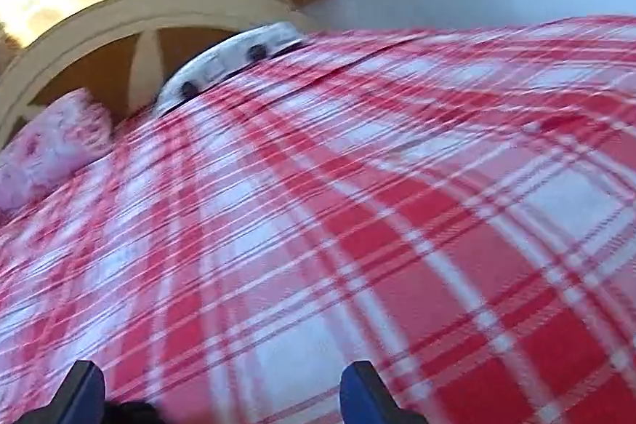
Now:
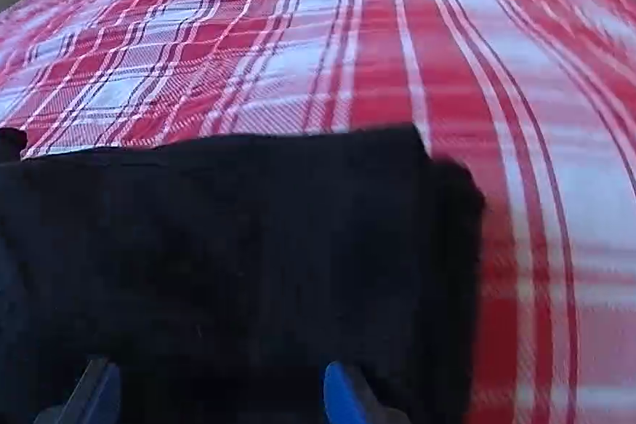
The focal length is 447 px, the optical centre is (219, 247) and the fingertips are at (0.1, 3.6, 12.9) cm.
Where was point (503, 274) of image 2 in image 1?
out of view
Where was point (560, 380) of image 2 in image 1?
out of view
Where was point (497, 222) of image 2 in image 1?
out of view
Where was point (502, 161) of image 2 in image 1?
[209, 375]
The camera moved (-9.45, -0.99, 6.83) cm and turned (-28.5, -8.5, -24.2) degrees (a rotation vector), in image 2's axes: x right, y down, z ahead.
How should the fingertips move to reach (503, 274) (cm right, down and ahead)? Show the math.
In image 1: out of view, so can't triangulate
Estimated depth: about 13.6 cm
Right of the camera: about 10.1 cm
Down from the camera: about 1.0 cm
From the fingertips = (right, down, depth) - fingertips = (10.1, 1.0, 13.6) - (0.1, 3.6, 12.9) = (10.0, -2.6, 0.7) cm
Between the fingers? no
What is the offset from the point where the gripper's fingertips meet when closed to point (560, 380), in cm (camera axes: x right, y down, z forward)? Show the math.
In image 1: out of view, so can't triangulate
Estimated depth: about 11.2 cm
Right of the camera: about 11.4 cm
Down from the camera: about 4.4 cm
From the fingertips = (right, down, depth) - fingertips = (11.4, 4.4, 11.2) - (0.1, 3.6, 12.9) = (11.3, 0.8, -1.7) cm
Between the fingers? no
